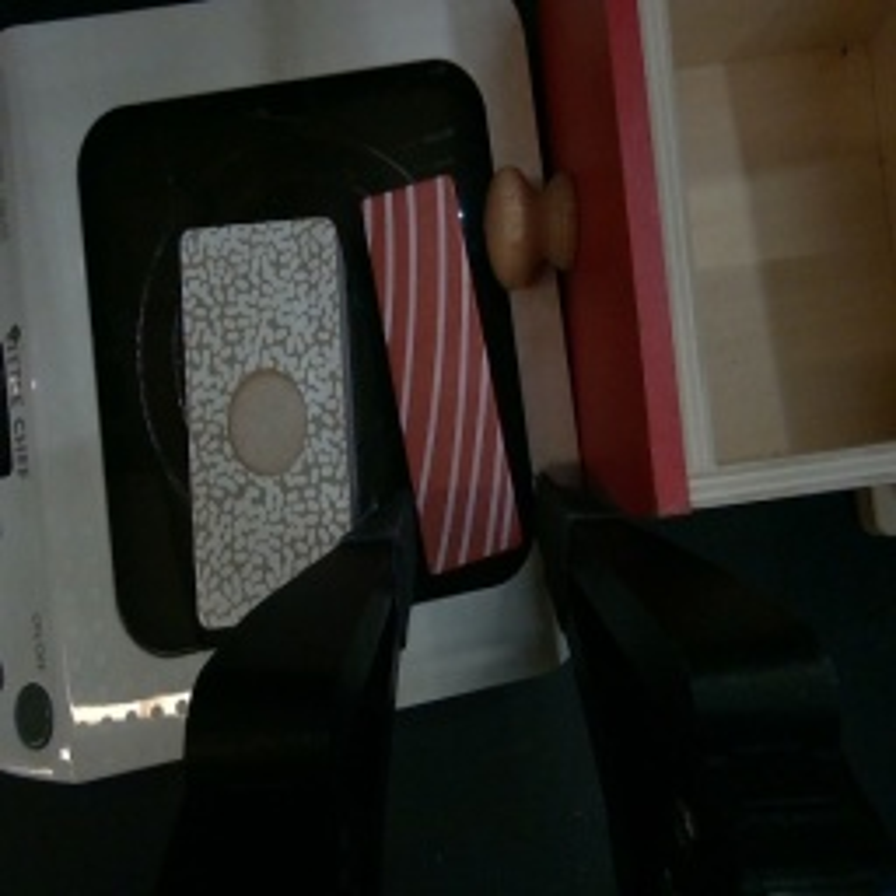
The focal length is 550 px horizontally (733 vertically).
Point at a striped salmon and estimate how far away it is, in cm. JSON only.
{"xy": [449, 369], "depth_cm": 14.9}
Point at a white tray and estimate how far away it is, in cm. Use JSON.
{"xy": [71, 351], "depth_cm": 15.1}
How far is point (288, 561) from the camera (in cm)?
13.7
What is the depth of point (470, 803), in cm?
16.9
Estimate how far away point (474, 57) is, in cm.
16.3
